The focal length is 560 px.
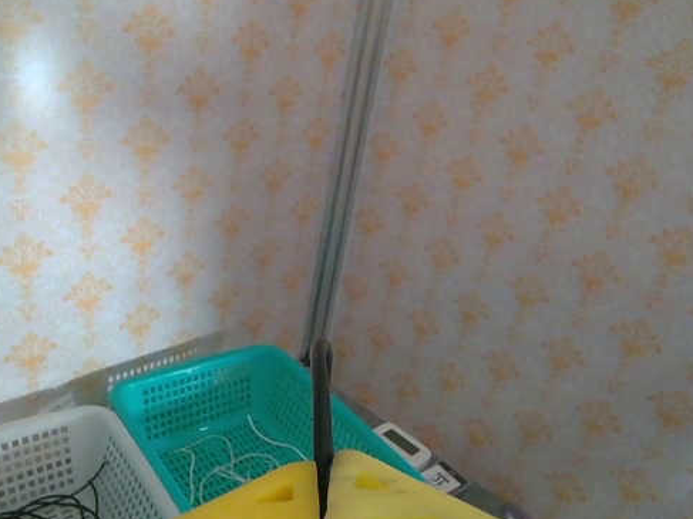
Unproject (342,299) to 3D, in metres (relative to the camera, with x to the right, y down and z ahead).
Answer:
(-0.008, 0.072, 1.002)

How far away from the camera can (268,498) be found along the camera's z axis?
0.246ft

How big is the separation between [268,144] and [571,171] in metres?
0.41

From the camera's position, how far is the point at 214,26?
26.17 inches

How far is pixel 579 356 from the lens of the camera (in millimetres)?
738

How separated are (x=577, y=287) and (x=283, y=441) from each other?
1.497 feet

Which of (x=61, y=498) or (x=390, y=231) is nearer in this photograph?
(x=61, y=498)

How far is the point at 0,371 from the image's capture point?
2.053 ft

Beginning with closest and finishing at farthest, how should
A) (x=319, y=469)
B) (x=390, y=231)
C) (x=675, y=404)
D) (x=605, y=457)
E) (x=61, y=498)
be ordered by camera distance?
1. (x=319, y=469)
2. (x=61, y=498)
3. (x=675, y=404)
4. (x=605, y=457)
5. (x=390, y=231)

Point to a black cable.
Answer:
[322, 405]

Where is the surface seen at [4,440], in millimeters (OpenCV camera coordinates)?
(-377, 199, 593)

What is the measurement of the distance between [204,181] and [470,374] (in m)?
0.48

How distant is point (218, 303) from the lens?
848mm

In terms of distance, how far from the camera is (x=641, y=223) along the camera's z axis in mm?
664

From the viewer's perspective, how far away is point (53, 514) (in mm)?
618

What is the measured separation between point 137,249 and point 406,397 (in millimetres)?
504

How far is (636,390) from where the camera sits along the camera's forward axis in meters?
0.70

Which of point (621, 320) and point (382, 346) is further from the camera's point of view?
point (382, 346)
